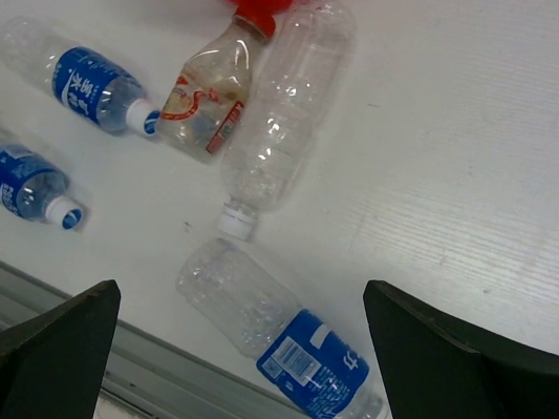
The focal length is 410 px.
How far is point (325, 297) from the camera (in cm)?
36.2
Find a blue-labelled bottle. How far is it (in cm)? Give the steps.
Location: (68, 70)
Edges: (63, 104), (95, 51)
Apparent size = sqrt((95 - 63)**2 + (104 - 51)**2) = 62 px
Actual size ~ 6.2 cm
Distance from the camera = focal length * actual size / apparent size = 410 * 6.2 / 62 = 41.0 cm
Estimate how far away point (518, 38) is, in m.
0.331
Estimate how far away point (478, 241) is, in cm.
32.7
